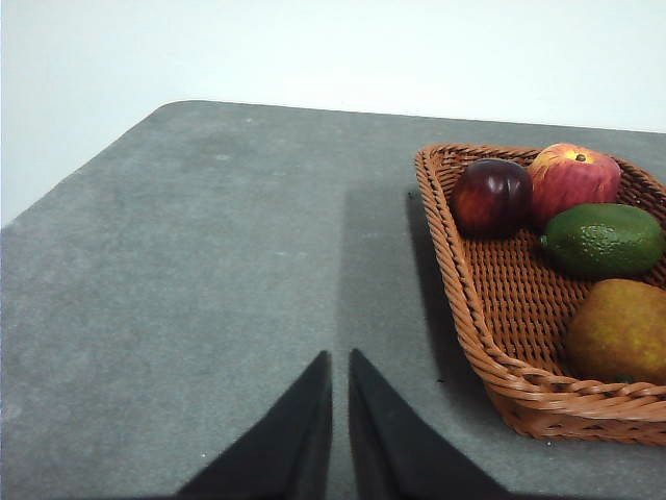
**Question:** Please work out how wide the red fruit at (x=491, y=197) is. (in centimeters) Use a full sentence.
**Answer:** The breadth of the red fruit at (x=491, y=197) is about 5.9 centimeters.

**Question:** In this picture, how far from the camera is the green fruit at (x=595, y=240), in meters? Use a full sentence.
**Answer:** The range from the camera to the green fruit at (x=595, y=240) is 0.325 meters.

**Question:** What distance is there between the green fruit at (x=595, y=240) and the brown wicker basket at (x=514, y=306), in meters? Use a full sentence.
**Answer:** The 3D distance between the green fruit at (x=595, y=240) and the brown wicker basket at (x=514, y=306) comes to 0.073 meters.

